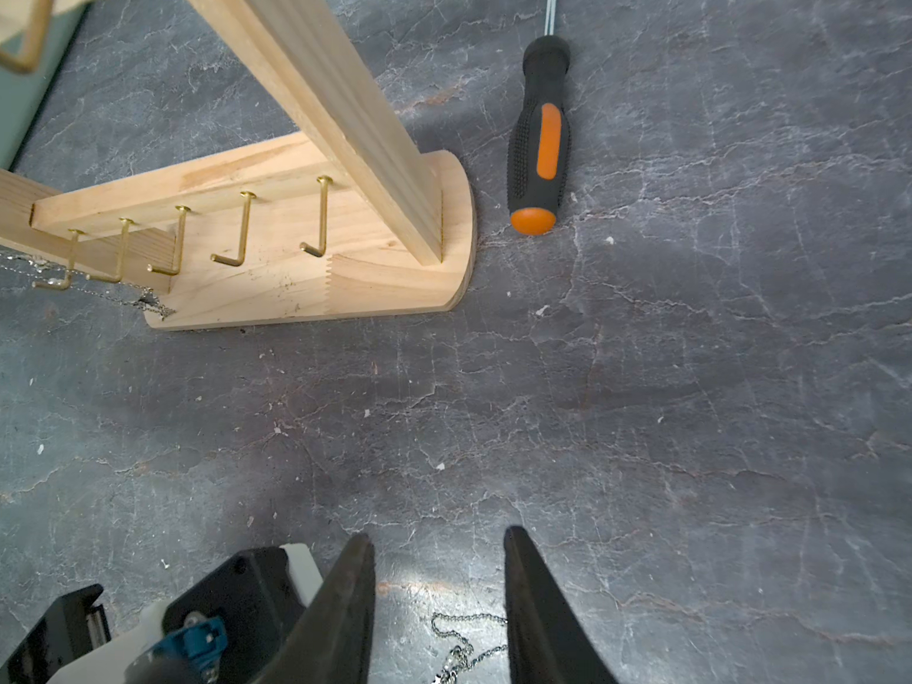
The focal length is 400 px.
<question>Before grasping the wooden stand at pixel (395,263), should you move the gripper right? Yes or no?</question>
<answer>no</answer>
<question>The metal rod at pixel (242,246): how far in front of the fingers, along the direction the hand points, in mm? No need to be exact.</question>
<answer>112</answer>
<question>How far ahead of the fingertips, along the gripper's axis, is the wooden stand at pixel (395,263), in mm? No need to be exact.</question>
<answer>165</answer>
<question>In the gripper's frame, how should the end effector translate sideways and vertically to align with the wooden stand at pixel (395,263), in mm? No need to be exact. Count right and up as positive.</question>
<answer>[-25, 22]</answer>
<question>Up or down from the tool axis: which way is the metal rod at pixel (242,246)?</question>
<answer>up</answer>
